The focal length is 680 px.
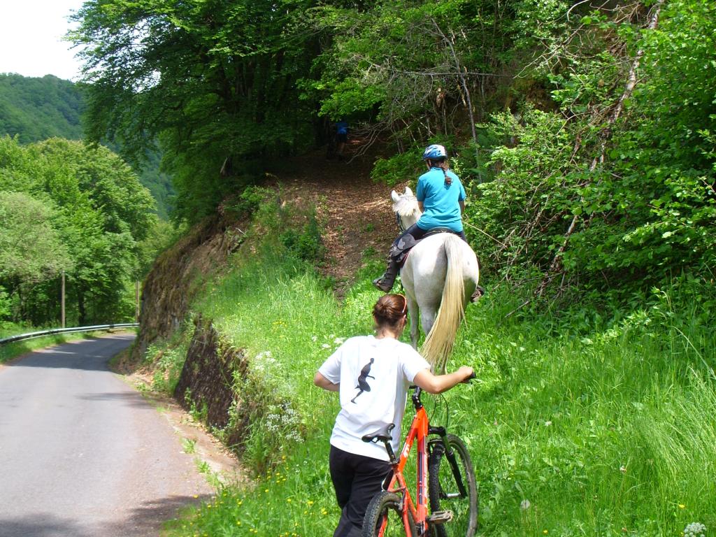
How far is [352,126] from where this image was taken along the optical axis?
27.3m

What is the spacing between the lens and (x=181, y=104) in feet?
84.4

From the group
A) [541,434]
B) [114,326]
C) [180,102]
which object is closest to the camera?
[541,434]

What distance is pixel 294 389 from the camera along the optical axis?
9984mm

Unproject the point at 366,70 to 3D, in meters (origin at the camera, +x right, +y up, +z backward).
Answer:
(0.20, 4.61, -15.93)

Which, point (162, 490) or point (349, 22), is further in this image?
point (349, 22)

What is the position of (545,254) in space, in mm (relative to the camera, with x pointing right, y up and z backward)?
(2812, 204, -10250)

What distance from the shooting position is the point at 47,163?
67.4 metres

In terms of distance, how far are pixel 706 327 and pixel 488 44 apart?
37.3 ft

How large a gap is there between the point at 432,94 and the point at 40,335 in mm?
36669

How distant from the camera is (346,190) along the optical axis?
24.4 meters

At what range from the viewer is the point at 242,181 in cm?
2580

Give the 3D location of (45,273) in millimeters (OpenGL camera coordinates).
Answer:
(-24006, -402, -52500)

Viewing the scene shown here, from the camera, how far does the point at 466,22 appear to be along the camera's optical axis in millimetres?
16328

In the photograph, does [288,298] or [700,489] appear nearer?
[700,489]

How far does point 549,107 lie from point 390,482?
1121cm

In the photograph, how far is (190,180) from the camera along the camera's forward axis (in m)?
31.8

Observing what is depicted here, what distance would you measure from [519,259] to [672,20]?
13.2ft

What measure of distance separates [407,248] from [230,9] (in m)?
18.6

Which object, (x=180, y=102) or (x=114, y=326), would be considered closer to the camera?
(x=180, y=102)

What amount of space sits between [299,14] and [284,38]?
5.68 feet

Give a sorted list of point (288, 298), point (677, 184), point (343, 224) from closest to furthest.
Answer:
point (677, 184) → point (288, 298) → point (343, 224)

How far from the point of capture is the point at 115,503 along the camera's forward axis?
8.38 m
